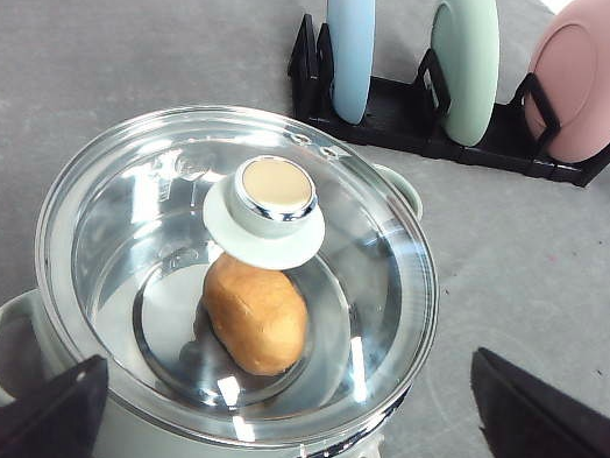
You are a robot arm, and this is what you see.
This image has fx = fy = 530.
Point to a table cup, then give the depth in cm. no table cup in view
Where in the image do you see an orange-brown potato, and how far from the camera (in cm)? 256,315, 35 cm
